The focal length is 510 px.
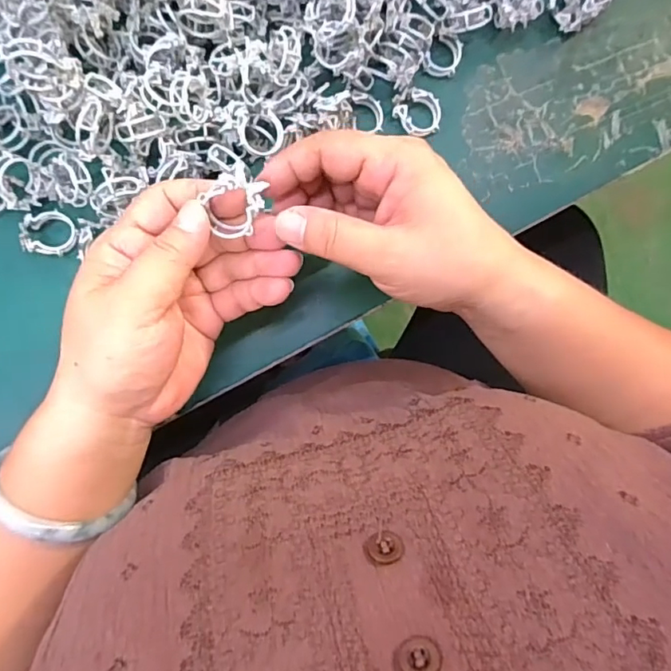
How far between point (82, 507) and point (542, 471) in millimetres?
202

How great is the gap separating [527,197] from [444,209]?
13.7 cm

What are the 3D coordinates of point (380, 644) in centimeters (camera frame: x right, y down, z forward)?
(1.4, 9.8, 16.2)

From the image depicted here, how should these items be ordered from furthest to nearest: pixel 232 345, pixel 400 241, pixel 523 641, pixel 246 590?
pixel 232 345 → pixel 400 241 → pixel 246 590 → pixel 523 641

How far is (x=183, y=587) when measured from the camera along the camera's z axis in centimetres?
18.0

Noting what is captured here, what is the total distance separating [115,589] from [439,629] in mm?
118

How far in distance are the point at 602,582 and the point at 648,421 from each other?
13.5 cm

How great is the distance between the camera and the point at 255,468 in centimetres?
22.4

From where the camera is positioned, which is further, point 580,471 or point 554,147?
point 554,147

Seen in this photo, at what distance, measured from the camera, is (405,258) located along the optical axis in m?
0.217

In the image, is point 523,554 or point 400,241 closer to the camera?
point 523,554

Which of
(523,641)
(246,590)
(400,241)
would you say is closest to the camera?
(523,641)

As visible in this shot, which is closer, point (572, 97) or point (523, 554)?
point (523, 554)

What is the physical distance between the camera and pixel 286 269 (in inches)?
9.58

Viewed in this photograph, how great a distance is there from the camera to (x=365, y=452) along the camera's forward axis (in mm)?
222

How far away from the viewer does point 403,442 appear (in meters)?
0.224

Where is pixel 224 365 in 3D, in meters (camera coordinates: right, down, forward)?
(-0.069, 0.018, 0.316)

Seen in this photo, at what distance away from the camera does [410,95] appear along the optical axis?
313 millimetres

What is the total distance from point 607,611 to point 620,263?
1.073 m

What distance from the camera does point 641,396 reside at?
0.266m

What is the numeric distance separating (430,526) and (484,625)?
37 mm

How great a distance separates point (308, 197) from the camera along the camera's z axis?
10.21 inches

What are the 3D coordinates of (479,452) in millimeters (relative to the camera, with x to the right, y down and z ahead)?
(59, 48, 209)
